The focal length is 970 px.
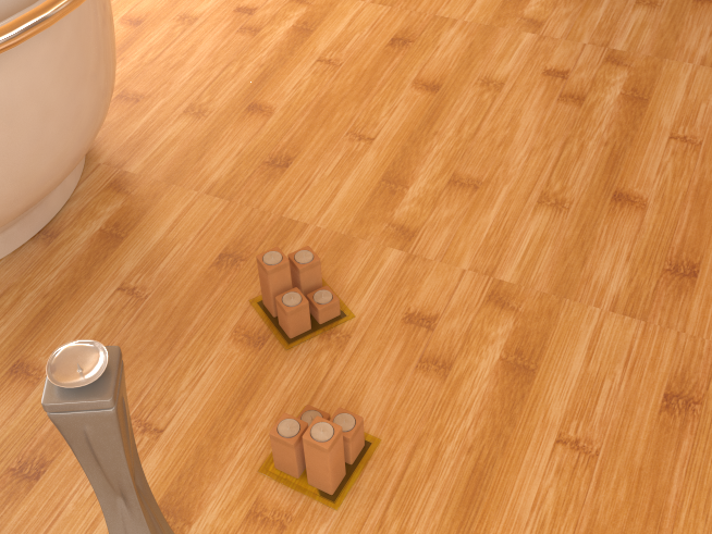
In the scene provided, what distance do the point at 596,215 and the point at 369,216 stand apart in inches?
17.2

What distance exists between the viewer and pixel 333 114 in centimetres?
216

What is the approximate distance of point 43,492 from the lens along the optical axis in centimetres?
149

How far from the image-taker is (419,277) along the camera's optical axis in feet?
5.86

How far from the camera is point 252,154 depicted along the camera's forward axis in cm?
207

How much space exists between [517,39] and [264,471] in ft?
4.36

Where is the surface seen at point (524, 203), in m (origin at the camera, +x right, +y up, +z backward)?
(0.33, 0.13, -1.92)

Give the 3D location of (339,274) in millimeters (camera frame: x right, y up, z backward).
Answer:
(-32, -14, -1799)

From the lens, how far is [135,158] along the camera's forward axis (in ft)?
6.80

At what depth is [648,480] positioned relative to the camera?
1.47 meters

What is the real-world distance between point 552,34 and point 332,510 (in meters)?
1.40

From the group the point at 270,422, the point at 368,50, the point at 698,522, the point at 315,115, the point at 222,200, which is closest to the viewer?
the point at 698,522

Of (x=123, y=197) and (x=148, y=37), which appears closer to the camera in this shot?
(x=123, y=197)

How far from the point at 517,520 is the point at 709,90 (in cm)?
119

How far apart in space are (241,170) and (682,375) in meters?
0.96

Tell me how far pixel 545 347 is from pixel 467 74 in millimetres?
835

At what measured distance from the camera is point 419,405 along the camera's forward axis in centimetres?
158

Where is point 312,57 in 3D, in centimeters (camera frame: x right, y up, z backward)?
(-10, 51, -233)

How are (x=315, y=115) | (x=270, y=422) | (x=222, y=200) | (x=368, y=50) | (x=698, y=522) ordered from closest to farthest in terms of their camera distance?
(x=698, y=522), (x=270, y=422), (x=222, y=200), (x=315, y=115), (x=368, y=50)

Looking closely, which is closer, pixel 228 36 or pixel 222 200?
pixel 222 200

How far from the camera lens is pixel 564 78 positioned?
7.28 feet

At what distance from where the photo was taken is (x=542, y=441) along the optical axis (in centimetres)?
153
